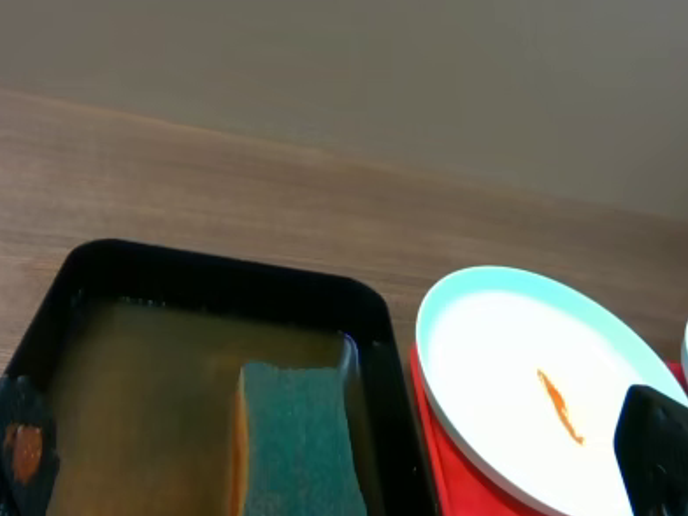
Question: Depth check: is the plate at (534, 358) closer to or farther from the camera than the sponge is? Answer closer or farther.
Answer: farther

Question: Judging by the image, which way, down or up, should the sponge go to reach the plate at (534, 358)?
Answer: up

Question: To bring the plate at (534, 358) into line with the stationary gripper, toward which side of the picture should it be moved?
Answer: left

